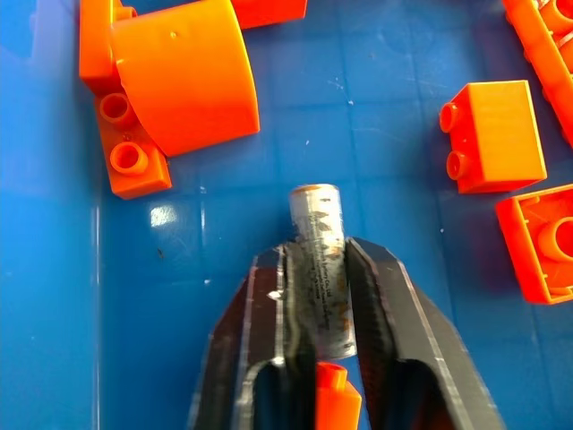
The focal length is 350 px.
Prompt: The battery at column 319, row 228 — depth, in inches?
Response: 3.7 inches.

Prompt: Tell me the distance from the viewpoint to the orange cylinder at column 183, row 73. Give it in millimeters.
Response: 86 millimeters.

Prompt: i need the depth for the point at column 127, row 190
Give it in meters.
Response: 0.102 meters.

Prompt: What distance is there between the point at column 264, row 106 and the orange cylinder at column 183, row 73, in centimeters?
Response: 3.6 centimeters.

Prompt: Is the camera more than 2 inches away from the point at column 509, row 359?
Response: Yes.

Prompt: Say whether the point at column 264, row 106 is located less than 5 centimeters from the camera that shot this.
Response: No.

